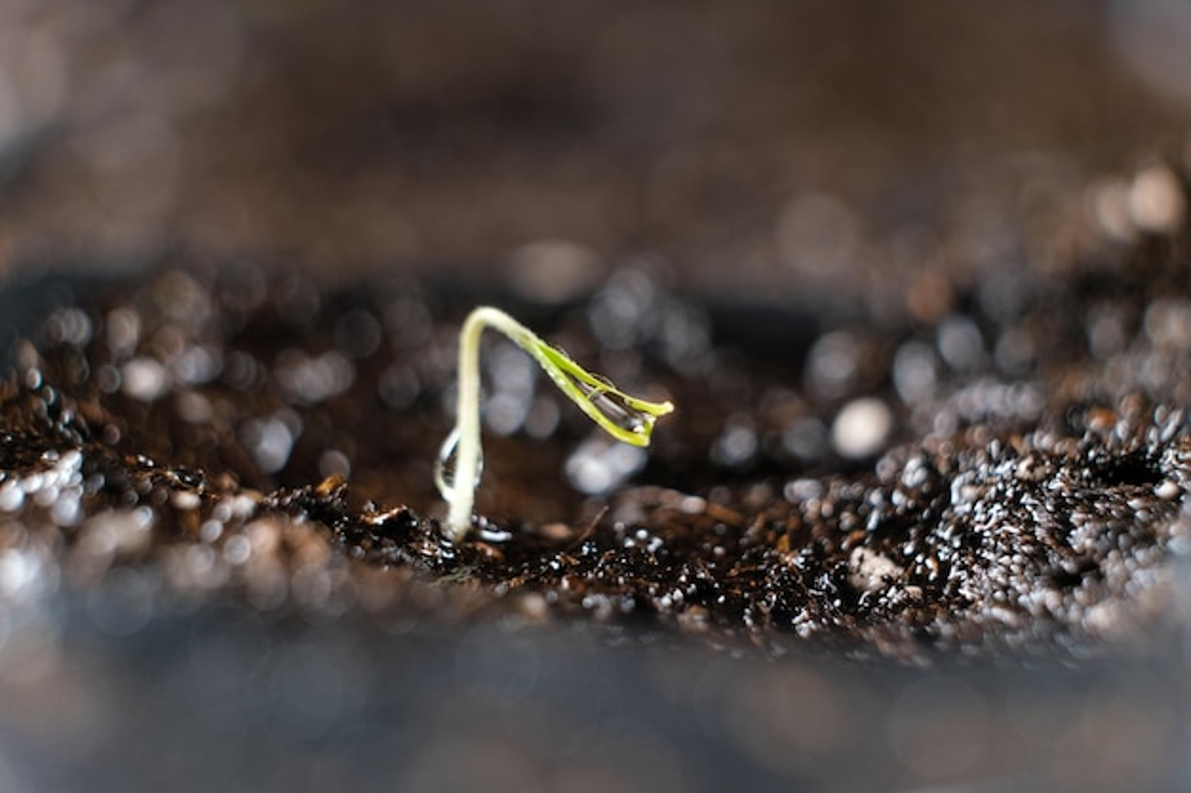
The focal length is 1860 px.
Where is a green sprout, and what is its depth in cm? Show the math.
Pixel: (564, 377)
Endpoints: (440, 453), (666, 402)
Size in the image = sqrt((666 - 440)^2 + (453 - 402)^2) = 232 px
True size ≈ 1.4 cm
Distance = focal length * true size / size in the image = 1860 * 1.4 / 232 = 11.2 cm
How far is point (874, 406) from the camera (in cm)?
14.6
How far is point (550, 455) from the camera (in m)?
0.140
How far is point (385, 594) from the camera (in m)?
0.089
